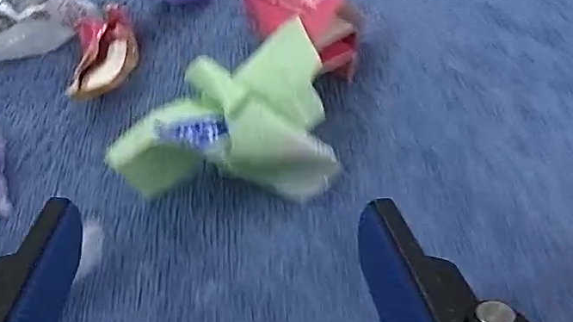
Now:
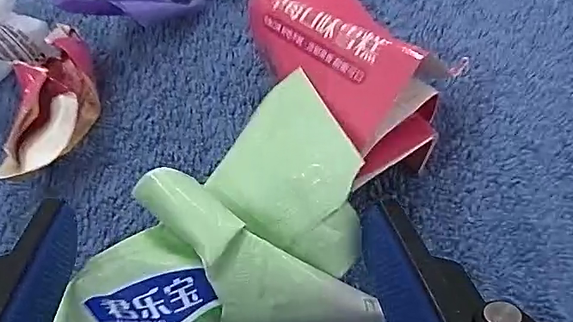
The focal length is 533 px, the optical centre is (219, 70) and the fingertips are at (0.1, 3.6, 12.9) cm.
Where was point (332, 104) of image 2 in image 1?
[307, 29]
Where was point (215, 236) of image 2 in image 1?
[232, 95]
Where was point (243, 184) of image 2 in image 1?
[250, 73]
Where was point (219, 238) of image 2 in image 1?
[235, 97]
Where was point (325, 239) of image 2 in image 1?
[298, 104]
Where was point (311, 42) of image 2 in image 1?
[281, 0]
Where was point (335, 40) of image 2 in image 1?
out of view
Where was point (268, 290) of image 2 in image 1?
[262, 132]
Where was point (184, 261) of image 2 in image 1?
[211, 110]
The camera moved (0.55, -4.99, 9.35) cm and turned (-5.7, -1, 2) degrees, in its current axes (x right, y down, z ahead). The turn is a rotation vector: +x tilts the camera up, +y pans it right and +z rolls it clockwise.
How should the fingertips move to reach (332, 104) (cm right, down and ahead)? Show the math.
Same point in image 1: (307, 29)
Lens distortion: small
With the camera's turn undone = (307, 29) rotated by (5.7, 1, -2) degrees = (315, -28)
Disparity in y = -28 - 104 = -132 px
Pixels from centre = -28 - 70 = -98 px
Depth = (focal length * move down - pixels from centre * move ahead) / disparity = (533 * (-4.99) - (-98) * 9.35) / (-132) = (-2659.67 - (-916.3)) / (-132) = -1743.37 / (-132) = 13.2 cm
Right of the camera = (x - centre x) * depth / focal length = (332 - 219) * 13.2 / 533 = 2.8 cm
Down from the camera = (y - centre y) * depth / focal length = (104 - 70) * 13.2 / 533 = 0.8 cm
Offset = (right, down, depth) - fingertips = (2.8, 0.8, 13.2) - (0.1, 3.6, 12.9) = (2.7, -2.8, 0.3) cm
Is that point where the fingertips would close? no
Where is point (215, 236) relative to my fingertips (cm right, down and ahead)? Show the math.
Same point in image 1: (232, 95)
Lens distortion: small
With the camera's turn undone = (232, 95) rotated by (5.7, 1, -2) degrees = (241, 41)
Disparity in y = 41 - 236 = -195 px
Pixels from centre = 41 - 70 = -29 px
Depth = (focal length * move down - pixels from centre * move ahead) / disparity = (533 * (-4.99) - (-29) * 9.35) / (-195) = (-2659.67 - (-271.15)) / (-195) = -2388.52 / (-195) = 12.2 cm
Right of the camera ≈ -0.1 cm
Down from the camera ≈ 4.0 cm
Offset = (right, down, depth) - fingertips = (-0.1, 4.0, 12.2) - (0.1, 3.6, 12.9) = (-0.2, 0.4, -0.7) cm
Is that point where the fingertips would close? yes
